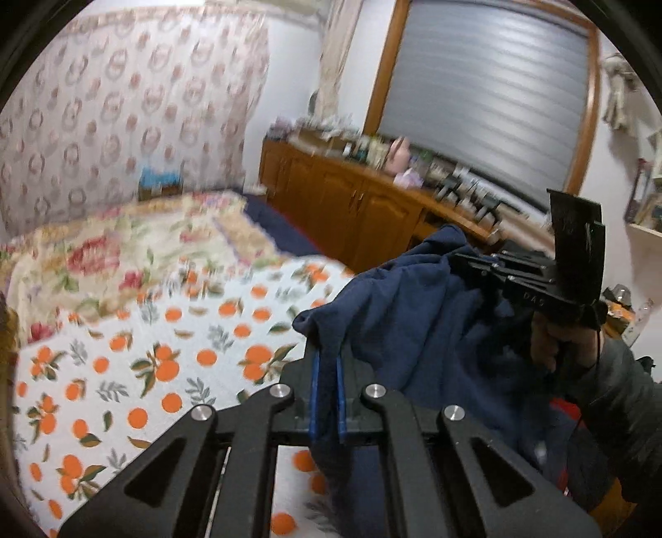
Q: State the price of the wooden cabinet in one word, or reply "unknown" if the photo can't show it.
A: Unknown
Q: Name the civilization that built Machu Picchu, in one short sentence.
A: The Inca built Machu Picchu.
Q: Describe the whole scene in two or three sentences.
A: A black gripper reaches into a bedroom and holds up a piece of dark blue fabric over a bed with printed bedding. At the right, a person's hand holds another black device near the fabric. Behind the bed are a patterned curtain, a wooden cabinet with a cluttered top, and a wood-framed window covered by a grey blind.
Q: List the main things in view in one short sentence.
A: In view are a bed with printed bedding, dark blue fabric, a wooden cabinet, a patterned curtain, a window with a grey blind, a person's hand, and black gripper devices.
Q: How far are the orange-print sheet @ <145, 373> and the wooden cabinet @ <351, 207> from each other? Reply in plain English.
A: roughly 1407 mm
